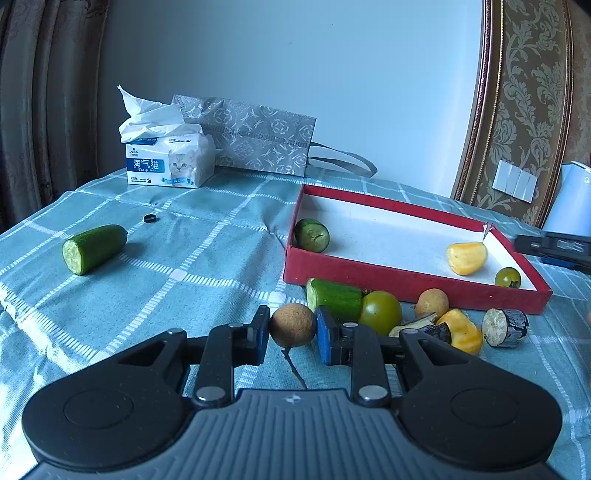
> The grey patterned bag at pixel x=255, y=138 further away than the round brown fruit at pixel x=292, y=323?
yes
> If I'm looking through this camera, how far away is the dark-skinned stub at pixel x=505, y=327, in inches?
The camera is 6.8 inches from the dark-skinned stub at pixel x=505, y=327.
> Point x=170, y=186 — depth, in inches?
The depth is 15.7 inches.
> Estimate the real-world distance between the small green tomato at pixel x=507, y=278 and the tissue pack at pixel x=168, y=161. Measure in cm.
Looks like 48.1 centimeters.
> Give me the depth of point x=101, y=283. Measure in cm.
Its depth is about 19.3 centimeters.
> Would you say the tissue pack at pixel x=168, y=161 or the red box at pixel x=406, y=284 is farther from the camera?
Farther: the tissue pack
